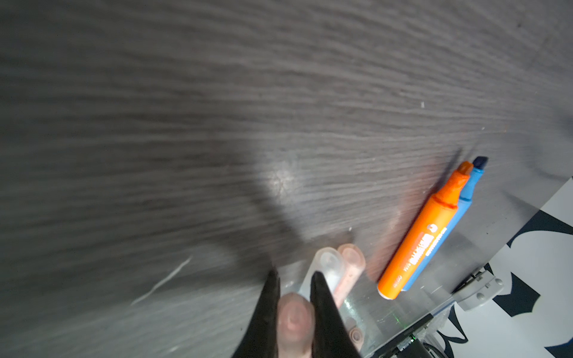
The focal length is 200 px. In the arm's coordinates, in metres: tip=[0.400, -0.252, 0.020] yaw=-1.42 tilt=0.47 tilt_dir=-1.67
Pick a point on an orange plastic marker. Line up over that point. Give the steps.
Orange plastic marker: pixel (428, 229)
Spot straight below the gripper: (285, 273)
Offset right in the picture ≈ 0.096 m
Offset up in the picture ≈ -0.007 m (measured parallel to the ground, though from here the point appears above the landing spot)
Picture right, in the arm's axes = (cos(yaw), sin(yaw)) = (cos(-1.42), sin(-1.42)) = (0.150, -0.989)
Picture up, in the arm's axes = (-sin(yaw), cos(yaw)) = (0.989, 0.150)
Move = offset right × picture right + offset up × picture up = 0.096 × (0.150, -0.989) + (-0.007) × (0.989, 0.150) = (0.007, -0.096) m
New position = tip + move = (0.400, -0.252) + (0.007, -0.096) = (0.407, -0.348) m
Length of the move = √(0.007² + (-0.096)²) = 0.096 m
Lined up before moving (within 0.02 m)? 0.096 ≥ 0.02, so no
